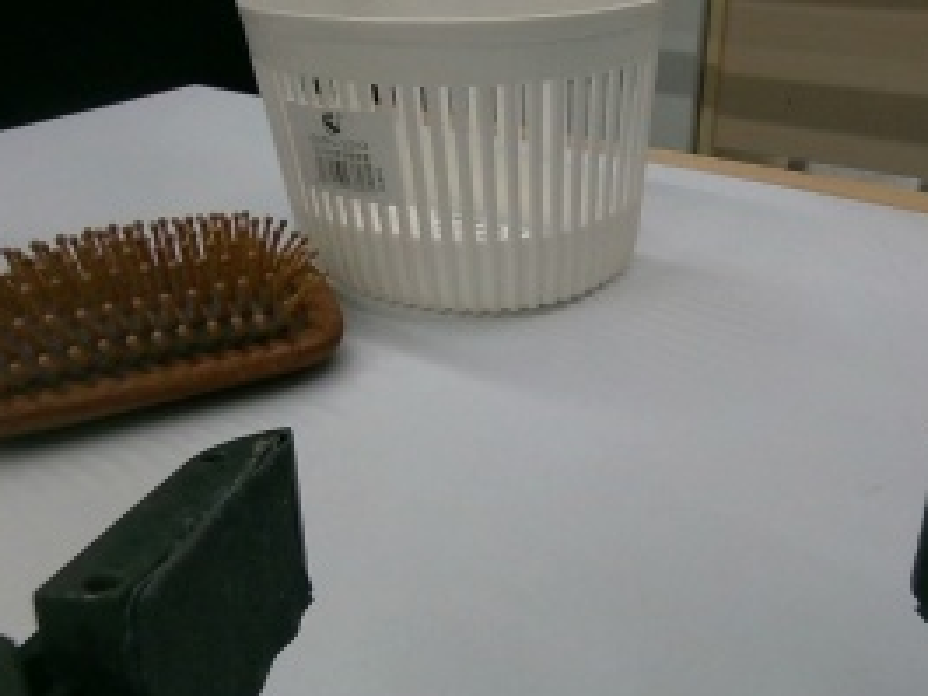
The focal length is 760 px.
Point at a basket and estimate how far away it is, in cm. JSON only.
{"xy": [456, 159], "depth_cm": 24.6}
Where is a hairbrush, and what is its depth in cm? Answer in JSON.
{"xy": [96, 330], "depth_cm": 22.2}
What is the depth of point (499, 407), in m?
0.236
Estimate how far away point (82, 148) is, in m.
0.483
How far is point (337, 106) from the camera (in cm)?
24.5
